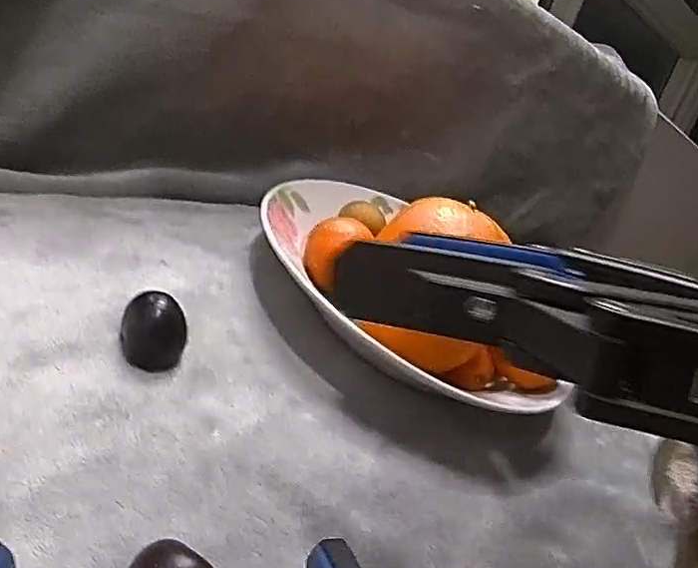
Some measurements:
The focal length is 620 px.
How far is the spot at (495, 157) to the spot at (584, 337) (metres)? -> 0.368 metres.
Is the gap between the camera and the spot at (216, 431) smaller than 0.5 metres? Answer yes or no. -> Yes.
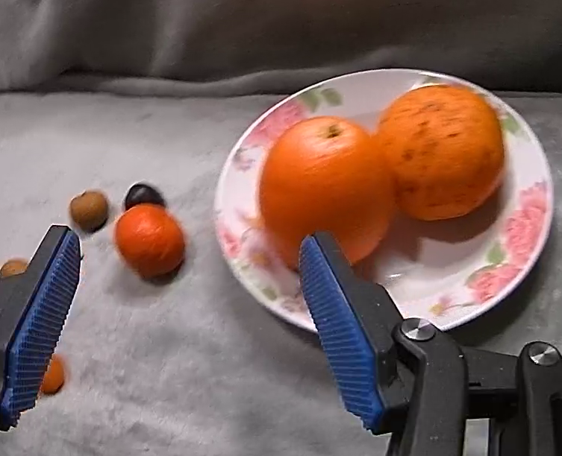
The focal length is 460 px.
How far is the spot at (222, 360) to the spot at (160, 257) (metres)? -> 0.064 metres.
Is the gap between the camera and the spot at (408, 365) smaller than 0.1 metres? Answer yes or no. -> Yes.
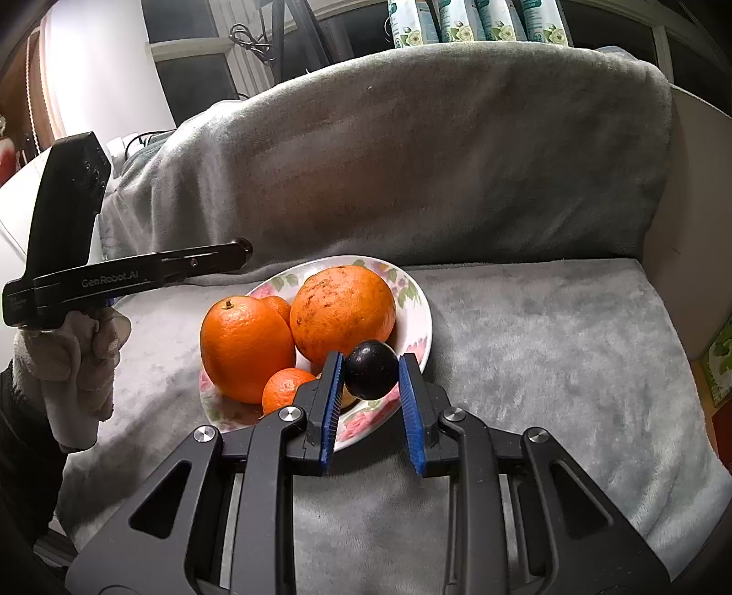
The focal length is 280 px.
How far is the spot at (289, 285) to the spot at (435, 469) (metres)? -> 0.216 metres.
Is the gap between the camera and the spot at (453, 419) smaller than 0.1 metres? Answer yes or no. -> Yes.
